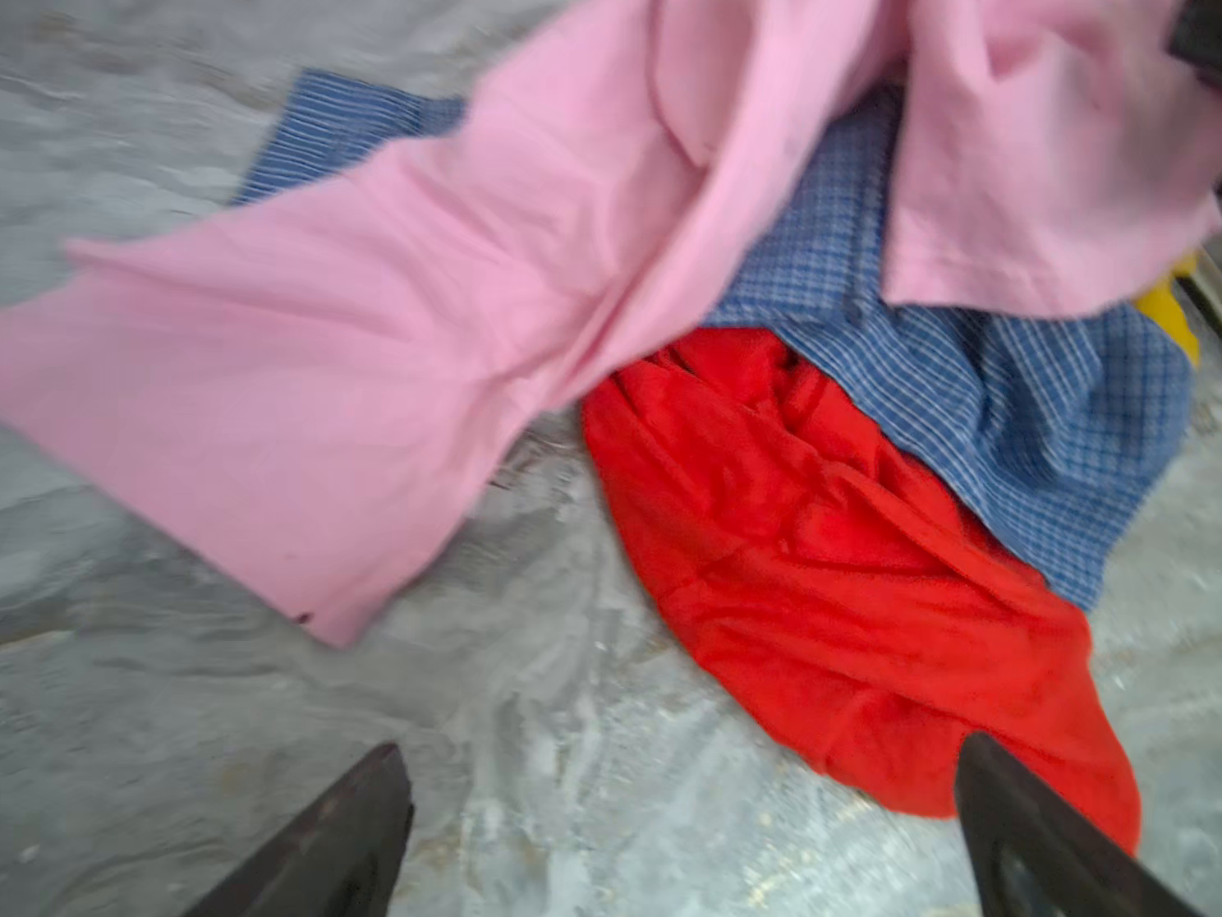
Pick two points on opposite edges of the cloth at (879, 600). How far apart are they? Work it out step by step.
Actual span ≈ 12.1 cm
Opposite edges: (763, 726), (964, 510)
Span in the image = √((964 - 763)² + (726 - 510)²) = 295 px
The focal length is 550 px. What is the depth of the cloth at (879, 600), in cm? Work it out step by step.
Distance from the camera = focal length × actual span / span in the image = 550 × 12.1 / 295 = 22.6 cm
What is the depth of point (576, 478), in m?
0.250
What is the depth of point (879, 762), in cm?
21.2
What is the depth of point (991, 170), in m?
0.219
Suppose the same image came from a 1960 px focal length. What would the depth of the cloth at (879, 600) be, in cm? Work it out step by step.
Distance from the camera = focal length × actual span / span in the image = 1960 × 12.1 / 295 = 80.4 cm
